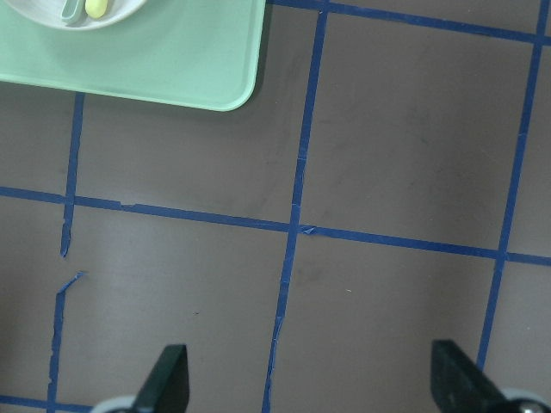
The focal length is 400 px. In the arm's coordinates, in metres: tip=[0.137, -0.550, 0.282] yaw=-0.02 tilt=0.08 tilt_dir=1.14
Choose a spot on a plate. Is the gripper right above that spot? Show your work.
Plate: pixel (45, 12)
Spot straight below the gripper: (282, 252)
Offset right in the image: about -0.241 m
Offset up in the image: about 0.260 m
Image right, in the arm's axes = (cos(yaw), sin(yaw)) = (cos(-0.02), sin(-0.02)) = (1.000, -0.020)
Image up, in the arm's axes = (-sin(yaw), cos(yaw)) = (0.020, 1.000)
Move = offset right * image right + offset up * image up = -0.241 * (1.000, -0.020) + 0.260 * (0.020, 1.000) = (-0.236, 0.265) m
Target = tip + move = (0.137, -0.550) + (-0.236, 0.265) = (-0.099, -0.285) m
Length of the move = sqrt((-0.236)^2 + 0.265^2) = 0.355 m
Lined up (within 0.02 m)? 0.355 >= 0.02, so no
